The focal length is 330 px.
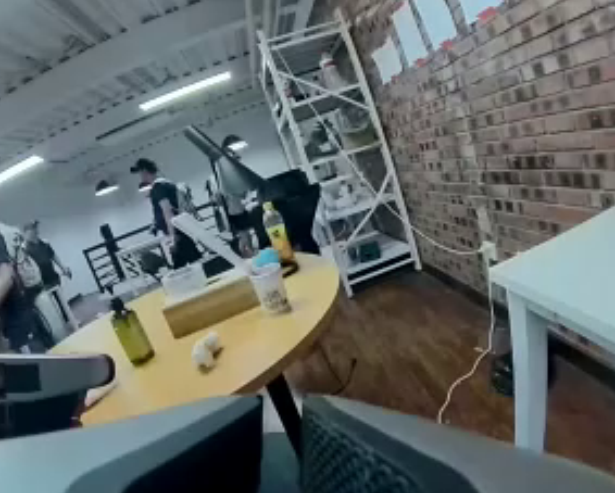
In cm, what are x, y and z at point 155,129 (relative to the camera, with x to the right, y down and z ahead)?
(-206.9, -161.1, 406.1)

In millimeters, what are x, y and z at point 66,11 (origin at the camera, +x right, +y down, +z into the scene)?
(-2051, -2035, 2028)

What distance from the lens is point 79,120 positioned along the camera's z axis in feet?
12.296

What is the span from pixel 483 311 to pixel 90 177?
15.587 ft

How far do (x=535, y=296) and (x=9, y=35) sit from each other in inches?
147.65

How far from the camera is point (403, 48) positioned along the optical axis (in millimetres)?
1575

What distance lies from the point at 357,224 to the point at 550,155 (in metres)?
1.898

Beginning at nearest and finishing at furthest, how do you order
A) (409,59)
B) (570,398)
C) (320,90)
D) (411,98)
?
1. (570,398)
2. (409,59)
3. (411,98)
4. (320,90)

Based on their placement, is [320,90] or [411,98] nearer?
[411,98]

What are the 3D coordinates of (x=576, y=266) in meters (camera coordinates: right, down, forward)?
(0.438, 0.034, 0.458)

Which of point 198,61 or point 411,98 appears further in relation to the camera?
point 198,61

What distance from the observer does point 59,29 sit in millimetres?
2205

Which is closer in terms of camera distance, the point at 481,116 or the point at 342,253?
the point at 481,116

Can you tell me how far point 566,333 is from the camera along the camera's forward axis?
1.129m

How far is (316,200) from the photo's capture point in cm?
214.8

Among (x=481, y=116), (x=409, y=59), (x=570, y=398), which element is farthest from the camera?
(x=409, y=59)

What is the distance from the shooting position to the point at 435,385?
132.7 centimetres

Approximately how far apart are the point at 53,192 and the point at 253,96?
3.160 m

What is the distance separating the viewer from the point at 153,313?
975 mm

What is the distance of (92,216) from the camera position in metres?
4.028

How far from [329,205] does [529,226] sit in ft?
4.816

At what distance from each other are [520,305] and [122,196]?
4.666 m

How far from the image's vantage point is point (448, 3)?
3.584 feet
